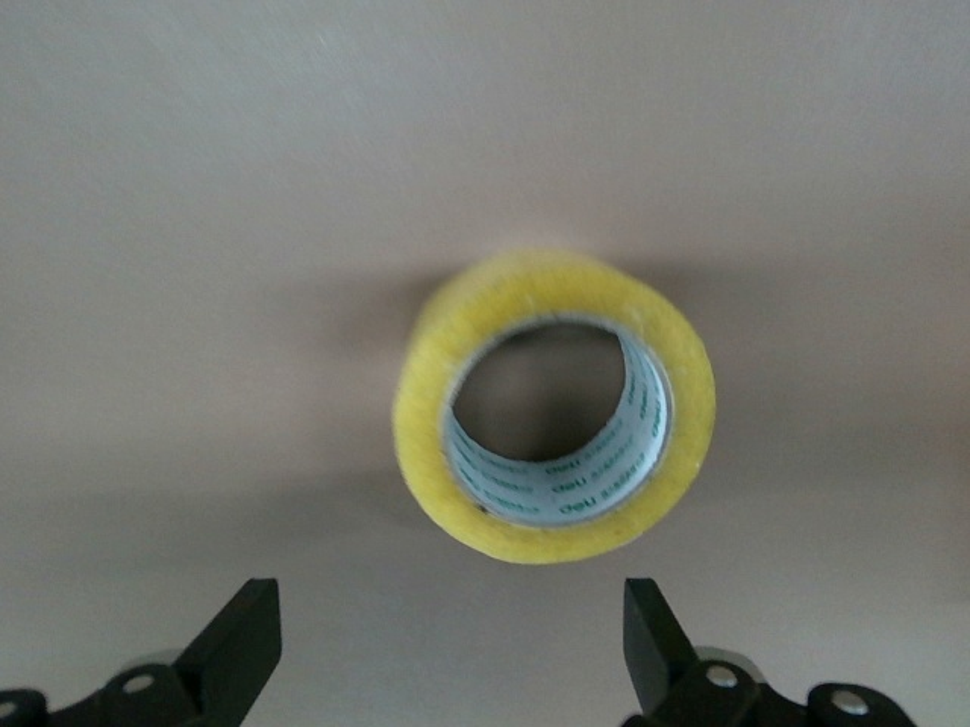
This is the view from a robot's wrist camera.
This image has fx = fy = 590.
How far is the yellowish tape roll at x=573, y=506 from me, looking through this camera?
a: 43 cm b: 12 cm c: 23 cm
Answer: c: 23 cm
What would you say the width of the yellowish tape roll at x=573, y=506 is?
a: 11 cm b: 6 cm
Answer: a: 11 cm
